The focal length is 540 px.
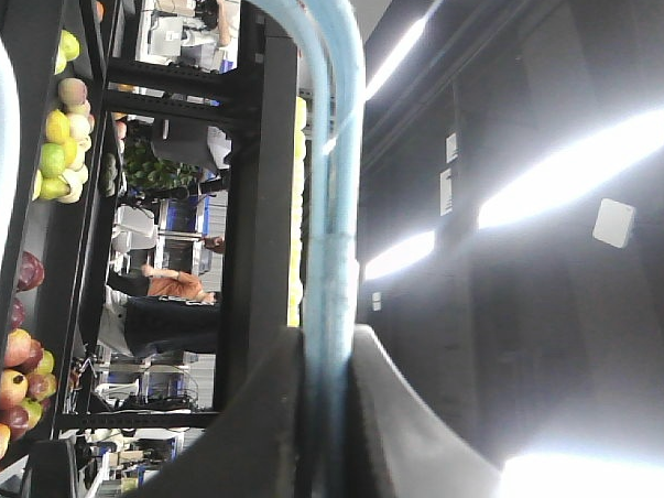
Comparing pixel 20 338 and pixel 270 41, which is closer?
pixel 20 338

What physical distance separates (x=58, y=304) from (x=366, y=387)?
65.43 inches

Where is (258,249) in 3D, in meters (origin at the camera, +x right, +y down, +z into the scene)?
(-0.203, 0.002, 1.497)

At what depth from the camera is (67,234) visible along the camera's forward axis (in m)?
1.60

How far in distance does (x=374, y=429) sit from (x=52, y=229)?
1.68 m

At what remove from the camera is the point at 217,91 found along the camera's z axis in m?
1.94

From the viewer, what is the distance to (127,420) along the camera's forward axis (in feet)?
4.95

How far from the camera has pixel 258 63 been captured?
1589 mm

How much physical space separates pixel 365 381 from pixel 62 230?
1.69 metres

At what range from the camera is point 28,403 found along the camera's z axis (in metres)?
1.20

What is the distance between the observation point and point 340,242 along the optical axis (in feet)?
0.37

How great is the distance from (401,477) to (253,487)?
0.02 meters

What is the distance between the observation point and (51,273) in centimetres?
155.6

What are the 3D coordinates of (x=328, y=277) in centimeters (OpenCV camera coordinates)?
(-0.1, 0.6, 11.0)

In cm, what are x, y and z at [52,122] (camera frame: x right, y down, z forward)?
(-65.7, -29.7, 127.2)

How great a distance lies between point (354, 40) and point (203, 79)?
193.1cm

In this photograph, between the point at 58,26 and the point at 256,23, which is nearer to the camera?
the point at 58,26

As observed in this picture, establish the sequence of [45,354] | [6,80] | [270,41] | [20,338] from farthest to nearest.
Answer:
[270,41]
[45,354]
[20,338]
[6,80]

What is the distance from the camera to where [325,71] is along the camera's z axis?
11.7 cm

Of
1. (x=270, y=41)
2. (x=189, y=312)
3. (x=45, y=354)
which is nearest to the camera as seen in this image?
(x=45, y=354)

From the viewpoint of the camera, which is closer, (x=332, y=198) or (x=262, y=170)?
(x=332, y=198)

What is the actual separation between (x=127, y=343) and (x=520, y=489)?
2676mm

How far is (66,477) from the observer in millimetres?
367
